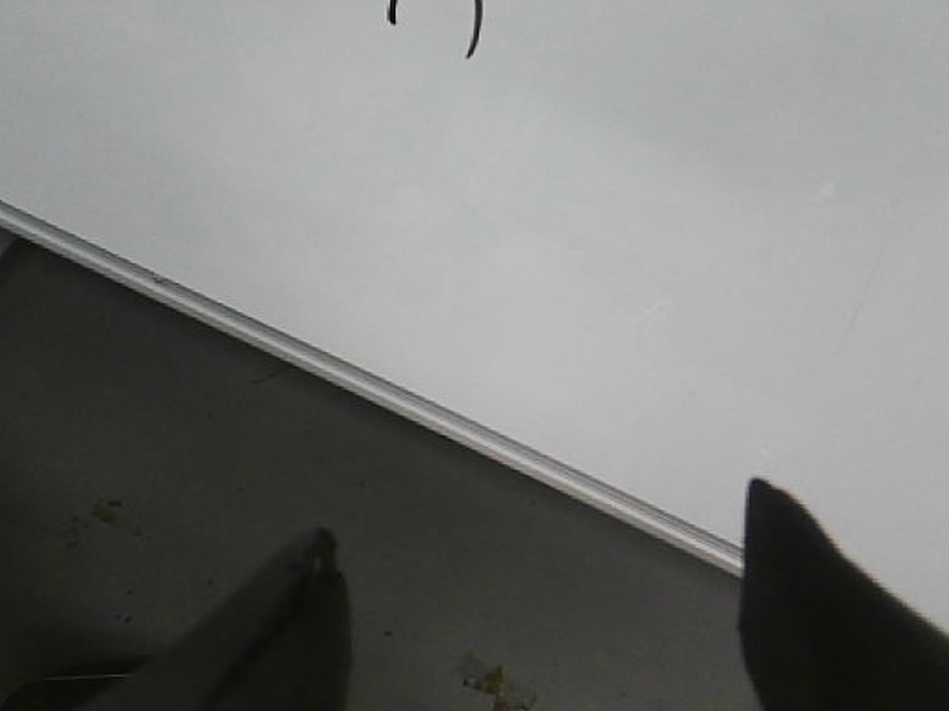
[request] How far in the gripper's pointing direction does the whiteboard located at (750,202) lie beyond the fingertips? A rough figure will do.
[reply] 28 centimetres
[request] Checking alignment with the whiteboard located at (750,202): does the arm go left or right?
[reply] right
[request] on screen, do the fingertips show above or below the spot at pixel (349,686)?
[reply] above
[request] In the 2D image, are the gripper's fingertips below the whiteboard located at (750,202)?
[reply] yes
